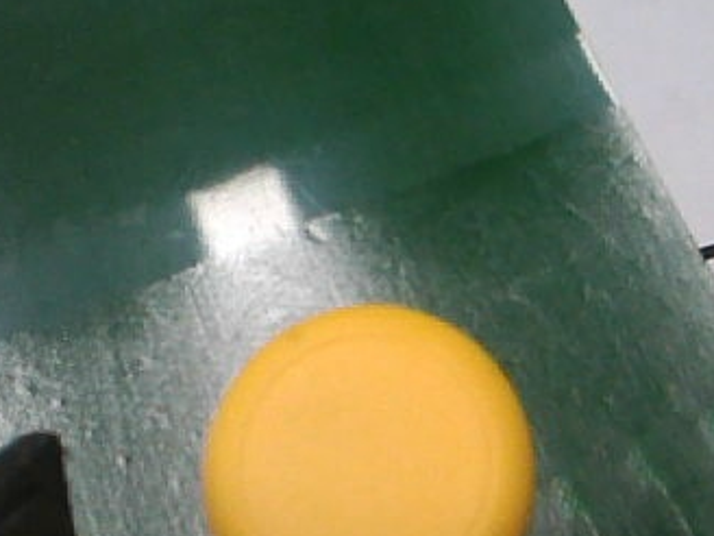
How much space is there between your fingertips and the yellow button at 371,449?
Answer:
1.4 cm
